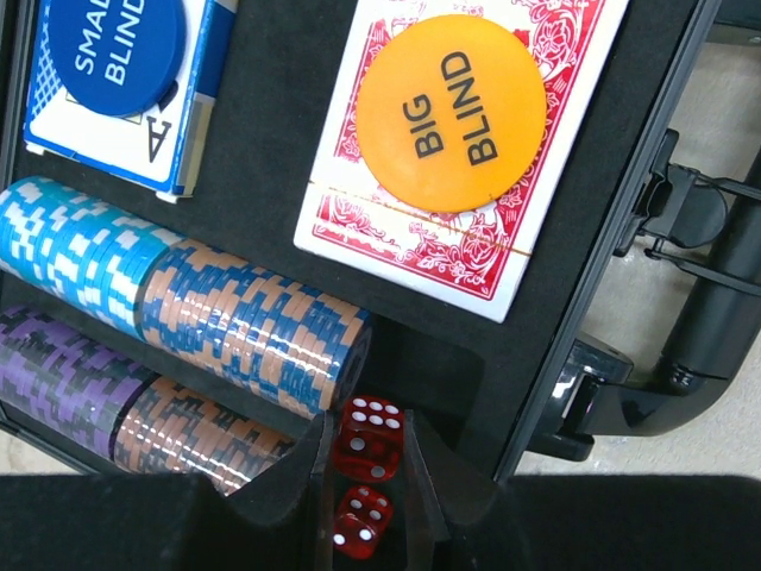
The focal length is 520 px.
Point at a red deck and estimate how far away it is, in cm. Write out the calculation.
Location: (425, 237)
Edges: (338, 77), (564, 162)
Size in pixels = √((564 - 338)² + (162 - 77)²) = 241 px
Physical size ≈ 6.4 cm
Distance from the camera = focal length · physical size / size in pixels = 520 · 6.4 / 241 = 13.8 cm
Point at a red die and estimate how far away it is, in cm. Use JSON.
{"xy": [371, 437], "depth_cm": 12.9}
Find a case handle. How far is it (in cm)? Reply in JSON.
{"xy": [758, 237], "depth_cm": 15.0}
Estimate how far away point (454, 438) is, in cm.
15.7
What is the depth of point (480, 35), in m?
0.126
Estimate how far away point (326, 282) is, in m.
0.158
